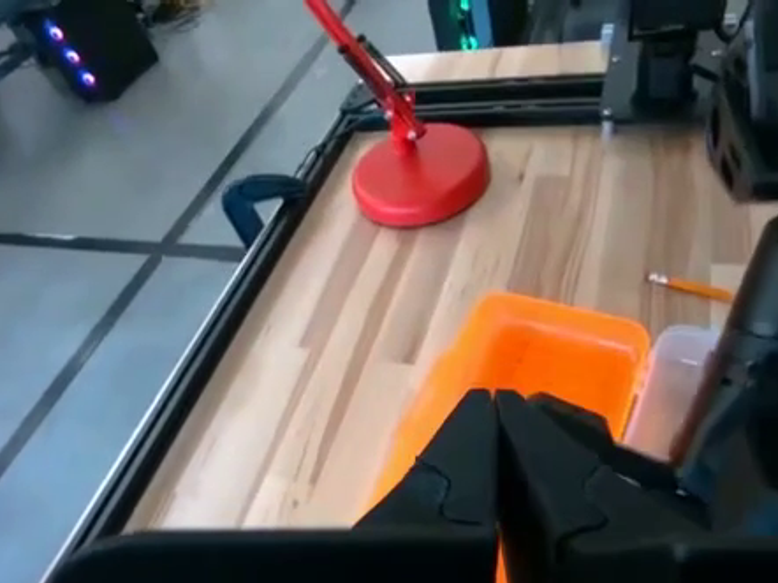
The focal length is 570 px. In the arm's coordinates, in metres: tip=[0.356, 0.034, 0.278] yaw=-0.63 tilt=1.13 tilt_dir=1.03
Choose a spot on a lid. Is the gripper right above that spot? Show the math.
Lid: pixel (541, 360)
Going straight down, the gripper lands: below the picture
Gap right in the picture ≈ 0.011 m
Gap up in the picture ≈ 0.224 m
Picture right, in the arm's axes = (cos(yaw), sin(yaw)) = (cos(-0.63), sin(-0.63)) = (0.808, -0.589)
Picture up, in the arm's axes = (-sin(yaw), cos(yaw)) = (0.589, 0.808)
Move = gap right · picture right + gap up · picture up = 0.011 · (0.808, -0.589) + 0.224 · (0.589, 0.808) = (0.141, 0.175) m
Target = tip + move = (0.356, 0.034) + (0.141, 0.175) = (0.497, 0.209) m
Distance to move = √(0.141² + 0.175²) = 0.225 m
Lined up (within 0.02 m)? 0.225 ≥ 0.02, so no
